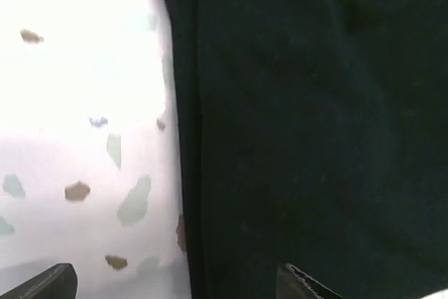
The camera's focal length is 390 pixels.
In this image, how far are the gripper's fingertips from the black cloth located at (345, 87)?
124 mm
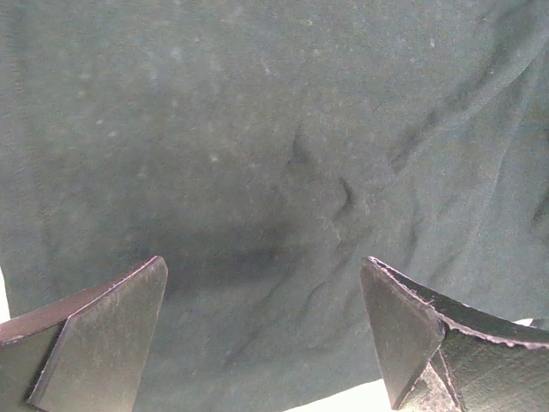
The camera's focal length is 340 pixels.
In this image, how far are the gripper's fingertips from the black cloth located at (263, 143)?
66 mm
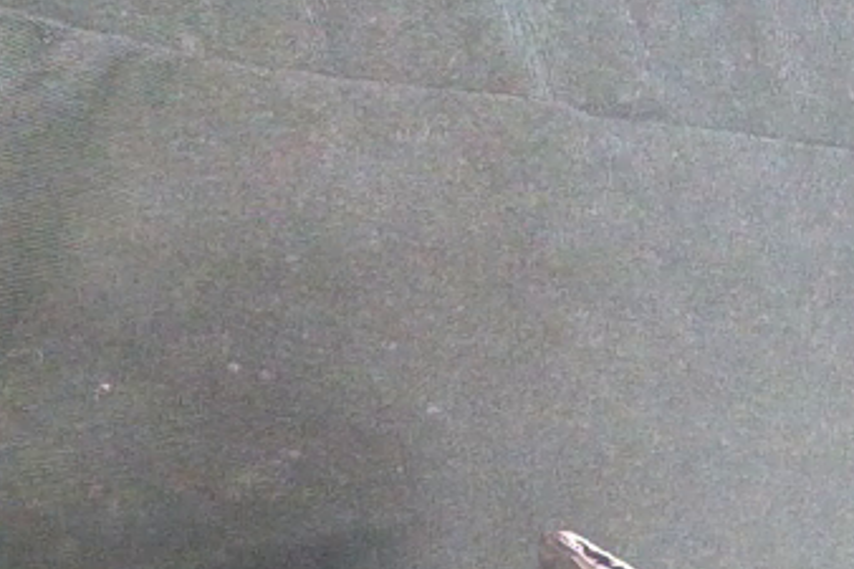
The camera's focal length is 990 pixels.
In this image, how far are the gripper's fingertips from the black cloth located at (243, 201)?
59 mm
